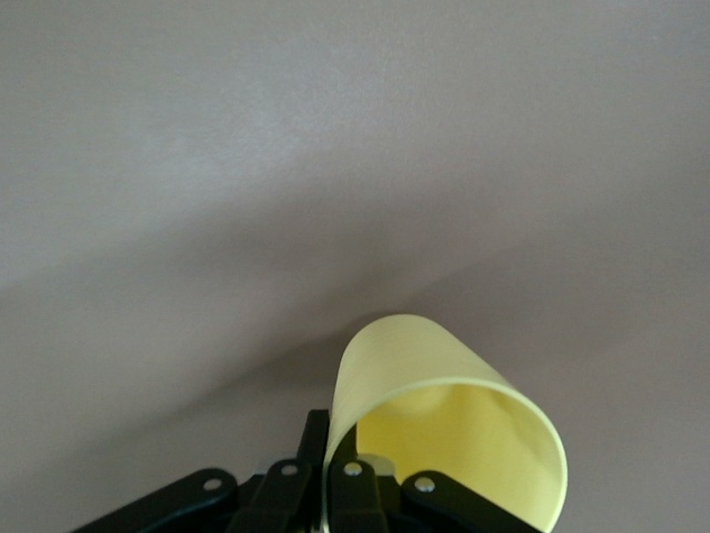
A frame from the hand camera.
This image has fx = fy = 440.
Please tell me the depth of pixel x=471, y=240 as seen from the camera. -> About 8.7 in.
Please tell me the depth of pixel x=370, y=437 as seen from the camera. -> About 7.8 in.
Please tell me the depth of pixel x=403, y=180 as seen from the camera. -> About 8.3 in.
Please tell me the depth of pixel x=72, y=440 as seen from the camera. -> About 8.4 in.
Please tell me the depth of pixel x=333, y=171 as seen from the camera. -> About 8.1 in.
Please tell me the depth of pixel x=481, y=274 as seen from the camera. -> About 8.9 in.
